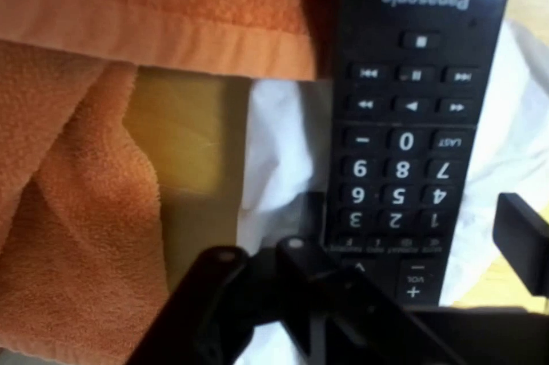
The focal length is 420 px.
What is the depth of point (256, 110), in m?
0.142
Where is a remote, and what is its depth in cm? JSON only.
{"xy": [421, 7], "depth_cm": 12.0}
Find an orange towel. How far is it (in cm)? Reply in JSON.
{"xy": [223, 15], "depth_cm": 11.1}
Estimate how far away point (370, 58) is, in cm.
12.7
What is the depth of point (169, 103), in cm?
15.7
